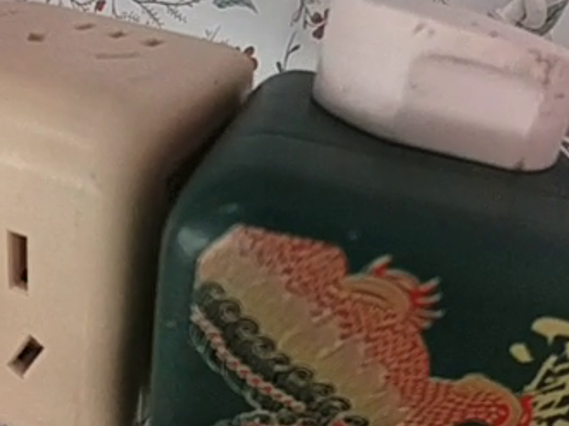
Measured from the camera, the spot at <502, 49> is 0.059 meters away.
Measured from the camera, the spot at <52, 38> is 0.080 meters away.
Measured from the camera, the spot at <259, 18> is 0.268 meters away.
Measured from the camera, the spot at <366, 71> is 0.066 meters away.
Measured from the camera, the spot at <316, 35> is 0.247 meters away.
